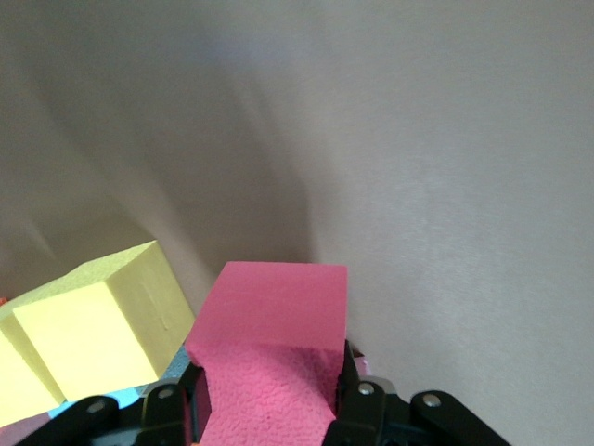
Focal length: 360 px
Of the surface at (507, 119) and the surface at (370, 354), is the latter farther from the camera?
Yes.
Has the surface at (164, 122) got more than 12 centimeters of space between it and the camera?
Yes.
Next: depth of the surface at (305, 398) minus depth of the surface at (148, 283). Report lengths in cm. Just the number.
-8.5
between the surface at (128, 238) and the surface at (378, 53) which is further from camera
surface at (128, 238)
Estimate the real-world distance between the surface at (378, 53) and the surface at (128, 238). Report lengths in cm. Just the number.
19.1
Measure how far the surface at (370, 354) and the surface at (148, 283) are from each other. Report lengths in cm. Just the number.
15.3
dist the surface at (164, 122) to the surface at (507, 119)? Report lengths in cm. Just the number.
19.5
